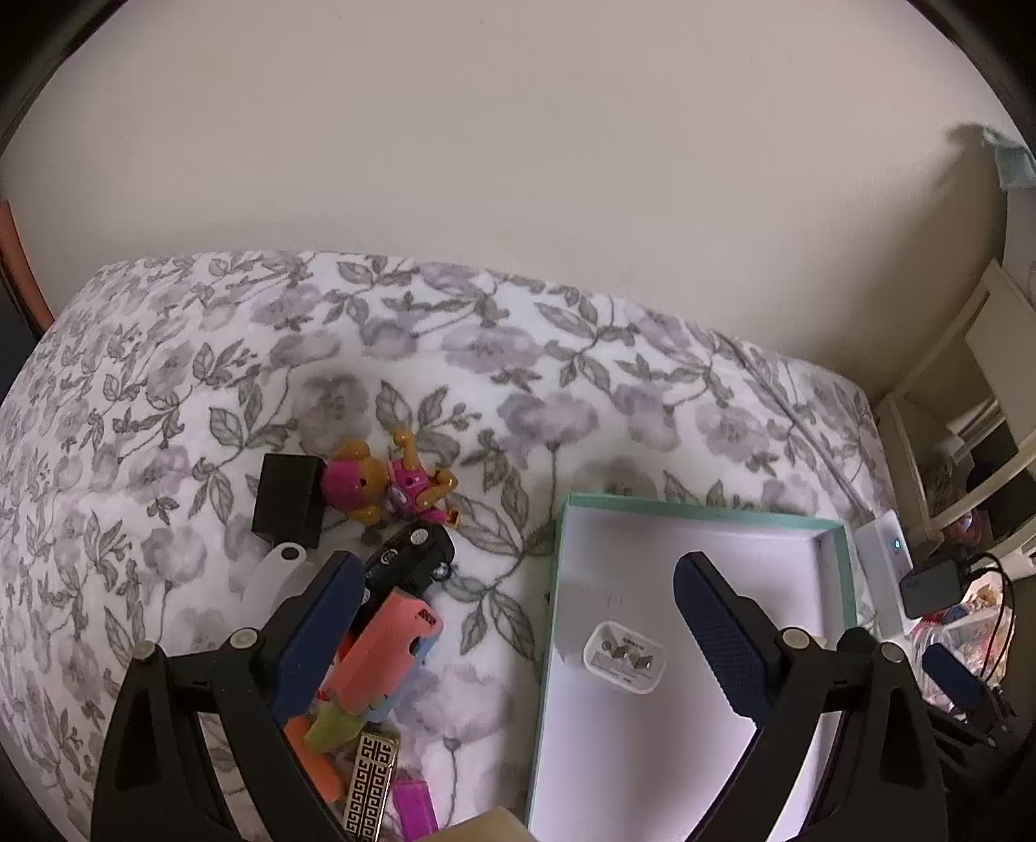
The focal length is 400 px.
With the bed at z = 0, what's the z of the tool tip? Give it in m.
The drop is 0.101 meters.
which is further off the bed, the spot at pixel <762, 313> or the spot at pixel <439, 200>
It's the spot at pixel <439, 200>.
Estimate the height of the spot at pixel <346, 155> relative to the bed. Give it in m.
Its height is 0.112 meters.
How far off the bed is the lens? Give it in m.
The camera is at 0.230 meters.
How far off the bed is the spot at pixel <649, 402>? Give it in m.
Its height is 0.000 meters.
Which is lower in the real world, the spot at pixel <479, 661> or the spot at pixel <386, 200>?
It's the spot at pixel <479, 661>.
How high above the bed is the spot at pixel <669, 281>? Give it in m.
It's 0.028 meters up.
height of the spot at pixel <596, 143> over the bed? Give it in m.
Its height is 0.145 meters.
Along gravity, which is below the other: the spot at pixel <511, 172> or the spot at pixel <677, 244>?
It's the spot at pixel <677, 244>.
